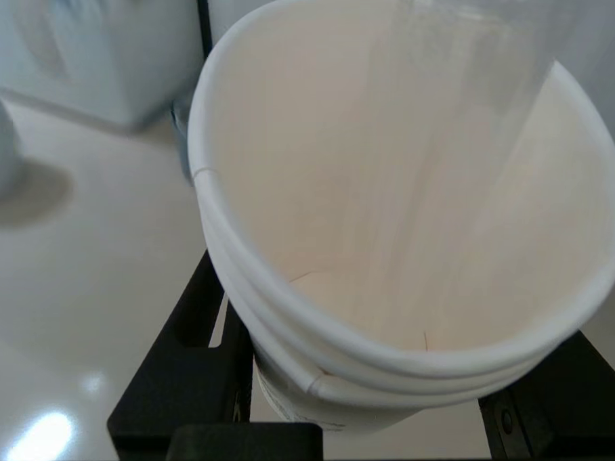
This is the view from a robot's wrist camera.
> Not the pixel distance, the real one: how far is the surface at (63,303) from the surface at (129,222)?
8 cm.
> What is the Euclidean distance between the surface at (62,424) and the surface at (9,434)?
3 cm.
> Depth to the surface at (96,13), please.
36 cm.
> I'd like the distance from the camera to the surface at (9,319).
28 cm.
> Estimate the distance from the camera to the surface at (62,424).
24 cm.
> Could you estimate how far the surface at (129,222) is from the camera?
35 cm.
